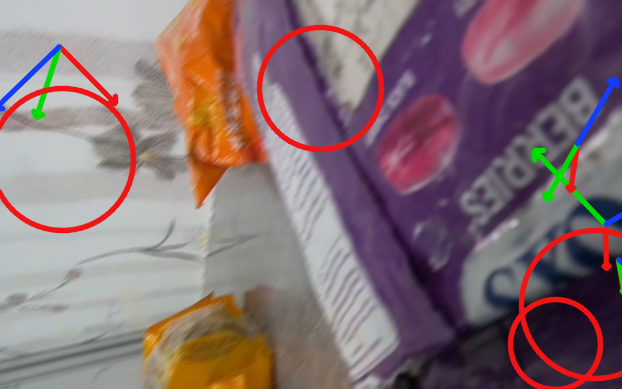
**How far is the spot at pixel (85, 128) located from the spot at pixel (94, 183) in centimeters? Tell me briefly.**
That's roughly 8.9 centimetres.

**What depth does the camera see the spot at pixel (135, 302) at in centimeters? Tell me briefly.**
I'd say 82.7 centimetres.

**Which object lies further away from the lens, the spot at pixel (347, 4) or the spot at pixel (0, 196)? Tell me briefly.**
the spot at pixel (0, 196)

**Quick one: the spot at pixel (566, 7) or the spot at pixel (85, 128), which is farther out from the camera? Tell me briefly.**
The spot at pixel (85, 128) is more distant.

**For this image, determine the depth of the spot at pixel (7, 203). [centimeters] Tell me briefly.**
Its depth is about 56.5 centimetres.

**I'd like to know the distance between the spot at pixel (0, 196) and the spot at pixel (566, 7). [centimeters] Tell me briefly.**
That's roughly 62.6 centimetres.

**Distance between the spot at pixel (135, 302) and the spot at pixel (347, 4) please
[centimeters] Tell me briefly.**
I'd say 83.4 centimetres.

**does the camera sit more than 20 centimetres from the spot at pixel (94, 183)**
Yes

